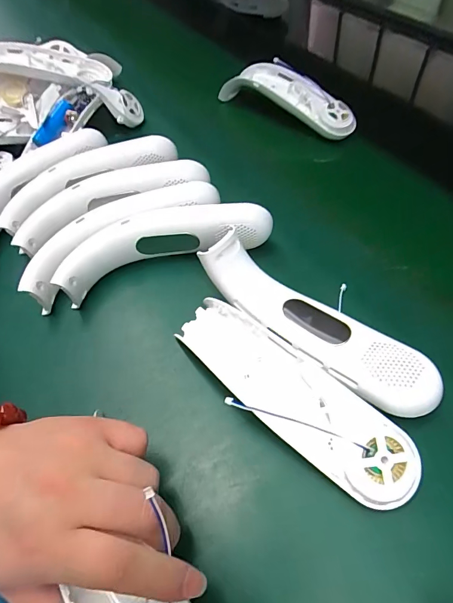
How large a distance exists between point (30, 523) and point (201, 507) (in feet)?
0.36

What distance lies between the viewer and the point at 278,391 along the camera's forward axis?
25.9cm

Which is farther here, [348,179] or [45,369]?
[348,179]

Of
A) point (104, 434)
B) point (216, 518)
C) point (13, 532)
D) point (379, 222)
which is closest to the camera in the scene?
point (13, 532)

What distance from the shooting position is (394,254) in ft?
1.17

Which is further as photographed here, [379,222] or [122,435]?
[379,222]

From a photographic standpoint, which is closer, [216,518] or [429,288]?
[216,518]

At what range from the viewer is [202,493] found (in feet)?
0.84

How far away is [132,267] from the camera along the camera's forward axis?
372 millimetres

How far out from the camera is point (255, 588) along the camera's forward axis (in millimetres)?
227

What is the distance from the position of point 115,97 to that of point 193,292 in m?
0.31

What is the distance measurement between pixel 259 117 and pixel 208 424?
0.39 m

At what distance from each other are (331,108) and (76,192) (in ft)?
1.04

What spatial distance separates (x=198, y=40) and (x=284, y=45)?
0.19 m

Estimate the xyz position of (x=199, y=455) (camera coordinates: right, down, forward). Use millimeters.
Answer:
(-19, 112, 270)

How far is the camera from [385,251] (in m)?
0.36

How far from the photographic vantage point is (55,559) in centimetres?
17.3

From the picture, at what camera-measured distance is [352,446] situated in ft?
0.75

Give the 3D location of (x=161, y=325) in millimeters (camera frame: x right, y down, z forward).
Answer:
(-57, 21, 326)

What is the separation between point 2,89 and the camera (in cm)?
47.3

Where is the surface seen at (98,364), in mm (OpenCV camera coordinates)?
(-107, 53, 311)

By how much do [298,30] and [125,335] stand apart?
75.4 centimetres

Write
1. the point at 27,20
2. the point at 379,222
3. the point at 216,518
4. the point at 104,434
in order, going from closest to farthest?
the point at 104,434 < the point at 216,518 < the point at 379,222 < the point at 27,20
